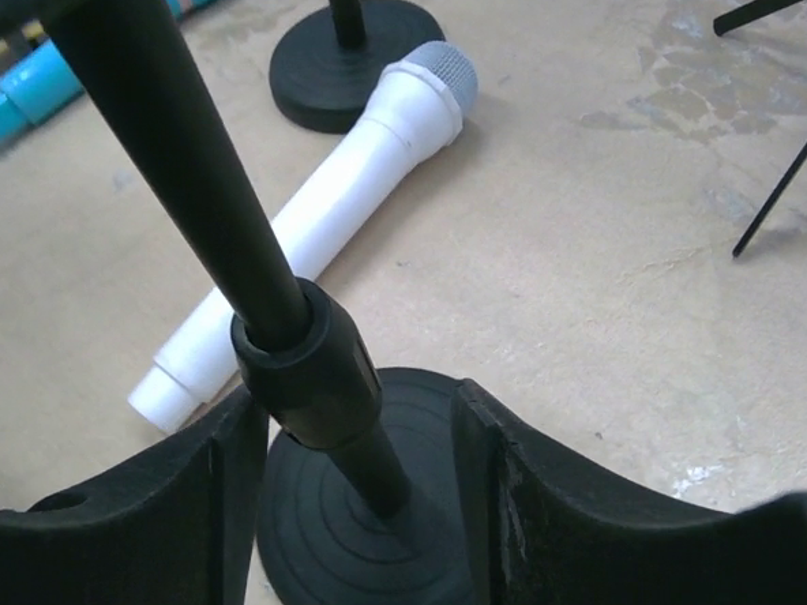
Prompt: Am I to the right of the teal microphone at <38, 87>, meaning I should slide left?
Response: yes

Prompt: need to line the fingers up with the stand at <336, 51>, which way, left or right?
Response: left

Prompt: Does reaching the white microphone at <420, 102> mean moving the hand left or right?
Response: right

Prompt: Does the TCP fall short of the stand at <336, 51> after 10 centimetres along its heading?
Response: yes

